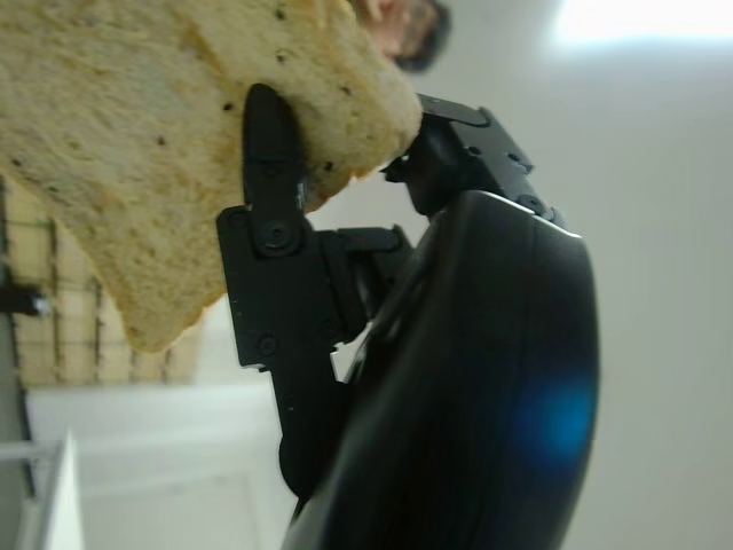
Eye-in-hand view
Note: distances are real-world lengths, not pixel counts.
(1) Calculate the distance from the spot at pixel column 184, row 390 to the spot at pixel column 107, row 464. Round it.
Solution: 1.0 m
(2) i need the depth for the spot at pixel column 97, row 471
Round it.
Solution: 3.2 m
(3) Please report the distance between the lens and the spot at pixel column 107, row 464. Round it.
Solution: 3.3 m
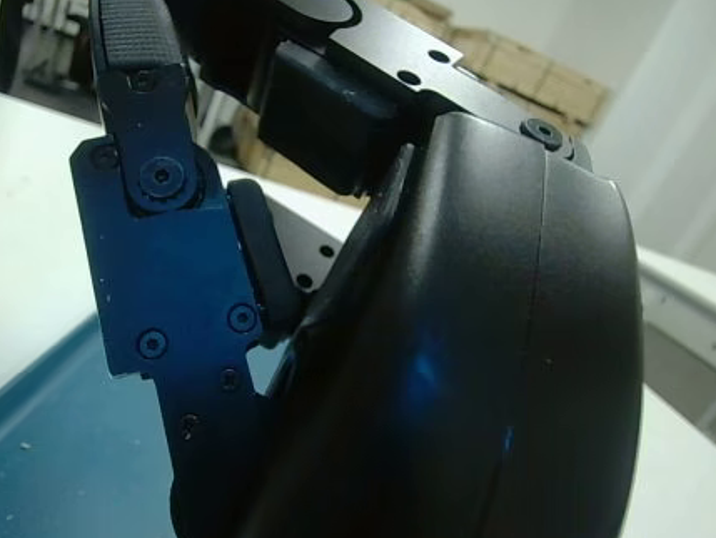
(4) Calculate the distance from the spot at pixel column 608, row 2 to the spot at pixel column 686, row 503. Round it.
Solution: 3.9 m
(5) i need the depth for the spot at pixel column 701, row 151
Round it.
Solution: 3.6 m
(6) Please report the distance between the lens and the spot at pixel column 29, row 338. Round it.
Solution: 0.2 m
